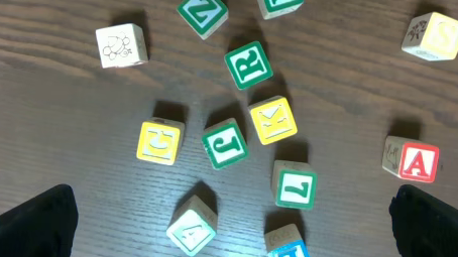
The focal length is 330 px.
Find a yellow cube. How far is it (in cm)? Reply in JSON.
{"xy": [270, 112], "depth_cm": 25.6}
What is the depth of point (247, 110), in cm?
28.6
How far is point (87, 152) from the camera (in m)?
0.29
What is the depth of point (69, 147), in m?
0.29
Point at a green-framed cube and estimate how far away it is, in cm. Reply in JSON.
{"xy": [203, 11], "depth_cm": 25.3}
